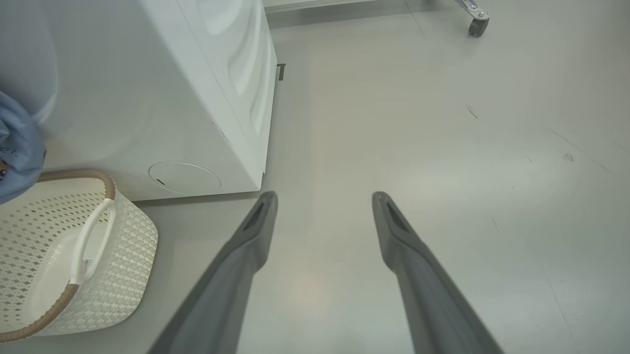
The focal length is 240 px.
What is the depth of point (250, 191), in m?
0.493
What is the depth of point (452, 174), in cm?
45.4
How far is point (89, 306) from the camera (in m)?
0.298
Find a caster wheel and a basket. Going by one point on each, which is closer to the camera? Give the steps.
Caster wheel: at (480, 23), depth ≈ 66.2 cm
Basket: at (110, 231), depth ≈ 32.6 cm
Compare the depths: 32.6 < 66.2
Closer: basket
